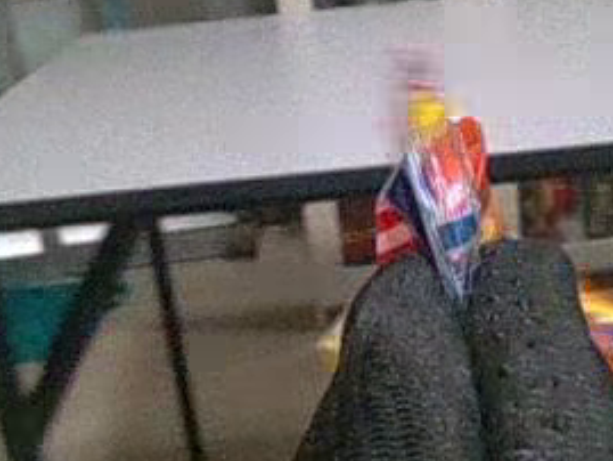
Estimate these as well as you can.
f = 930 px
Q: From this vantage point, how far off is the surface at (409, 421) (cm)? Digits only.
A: 6.6
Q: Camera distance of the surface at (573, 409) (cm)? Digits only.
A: 6.6
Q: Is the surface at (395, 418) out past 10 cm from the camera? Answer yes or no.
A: No.
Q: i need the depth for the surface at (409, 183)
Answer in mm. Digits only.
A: 98
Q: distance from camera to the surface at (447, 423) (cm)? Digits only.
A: 6.6
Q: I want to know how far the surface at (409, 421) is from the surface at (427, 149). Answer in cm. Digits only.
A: 4.0
